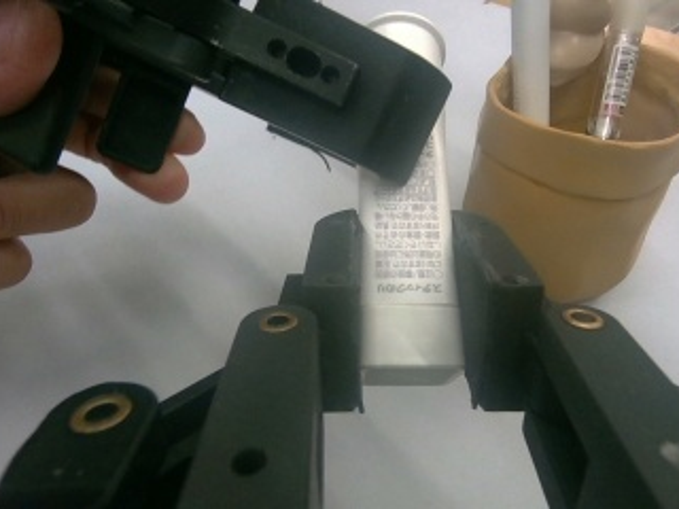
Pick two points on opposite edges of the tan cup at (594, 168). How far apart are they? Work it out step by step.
Real size ≈ 6.5 cm
Endpoints: (482, 111), (661, 202)
Size in the image = √((661 − 482)² + (202 − 111)²) = 201 px
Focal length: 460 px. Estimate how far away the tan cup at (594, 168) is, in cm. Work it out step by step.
Distance from the camera = focal length × real size ÷ size in the image = 460 × 6.5 ÷ 201 = 14.9 cm
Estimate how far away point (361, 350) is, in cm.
7.8
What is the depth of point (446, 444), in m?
0.147
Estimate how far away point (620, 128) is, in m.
0.166
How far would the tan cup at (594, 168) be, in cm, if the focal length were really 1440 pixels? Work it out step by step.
Distance from the camera = focal length × real size ÷ size in the image = 1440 × 6.5 ÷ 201 = 46.6 cm
